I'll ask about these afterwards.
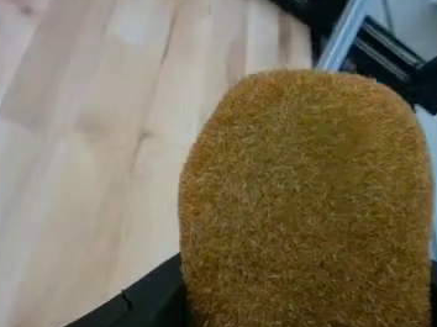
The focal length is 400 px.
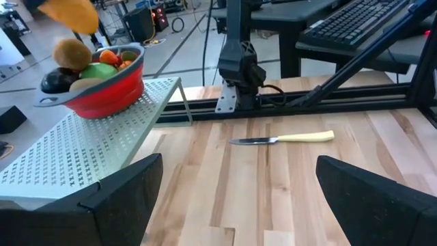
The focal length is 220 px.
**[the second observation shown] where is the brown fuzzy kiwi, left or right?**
Left.

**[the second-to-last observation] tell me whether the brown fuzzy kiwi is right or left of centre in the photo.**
Right.

